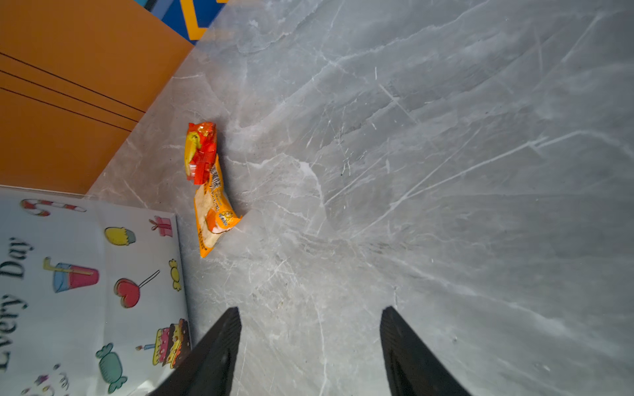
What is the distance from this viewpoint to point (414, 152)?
17.5 cm

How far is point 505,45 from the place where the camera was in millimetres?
153

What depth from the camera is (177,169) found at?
1.236 ft

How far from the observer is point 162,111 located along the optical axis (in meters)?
0.443

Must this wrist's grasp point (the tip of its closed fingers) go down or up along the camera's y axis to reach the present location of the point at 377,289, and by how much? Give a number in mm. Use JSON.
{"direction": "down", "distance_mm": 22}

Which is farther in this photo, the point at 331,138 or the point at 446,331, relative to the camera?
the point at 331,138

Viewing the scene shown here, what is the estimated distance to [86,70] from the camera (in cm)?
40.9

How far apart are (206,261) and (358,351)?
215mm

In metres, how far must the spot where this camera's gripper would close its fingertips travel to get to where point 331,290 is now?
0.107

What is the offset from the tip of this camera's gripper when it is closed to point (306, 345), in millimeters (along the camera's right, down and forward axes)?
(-2, 79, 106)

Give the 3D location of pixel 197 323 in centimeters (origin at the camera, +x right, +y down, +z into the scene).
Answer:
(-14.5, 15.9, 28.8)

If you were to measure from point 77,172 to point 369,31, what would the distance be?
78.4cm

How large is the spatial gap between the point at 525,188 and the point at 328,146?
147mm

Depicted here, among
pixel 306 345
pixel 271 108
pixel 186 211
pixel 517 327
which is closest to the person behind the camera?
pixel 517 327

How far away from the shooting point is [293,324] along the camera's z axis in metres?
0.210

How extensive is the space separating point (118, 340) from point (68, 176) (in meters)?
0.632

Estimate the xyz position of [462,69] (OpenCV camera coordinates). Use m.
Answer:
(0.114, -0.085, 0.165)

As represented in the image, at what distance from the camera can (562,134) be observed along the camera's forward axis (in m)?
0.132

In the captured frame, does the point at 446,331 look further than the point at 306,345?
No

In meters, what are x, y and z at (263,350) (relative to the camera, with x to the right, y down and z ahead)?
(-0.047, 0.150, 0.225)

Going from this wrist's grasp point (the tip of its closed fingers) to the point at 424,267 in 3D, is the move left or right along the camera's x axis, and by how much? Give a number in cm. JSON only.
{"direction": "right", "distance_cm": 8.3}

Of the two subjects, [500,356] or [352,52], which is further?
[352,52]

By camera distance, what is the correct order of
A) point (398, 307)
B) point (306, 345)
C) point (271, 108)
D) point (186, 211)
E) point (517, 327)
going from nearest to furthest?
point (517, 327) → point (398, 307) → point (306, 345) → point (271, 108) → point (186, 211)

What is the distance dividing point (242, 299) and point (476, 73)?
0.949ft

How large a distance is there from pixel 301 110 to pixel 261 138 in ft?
0.203

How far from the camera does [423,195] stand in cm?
16.7

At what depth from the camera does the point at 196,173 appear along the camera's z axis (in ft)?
0.931
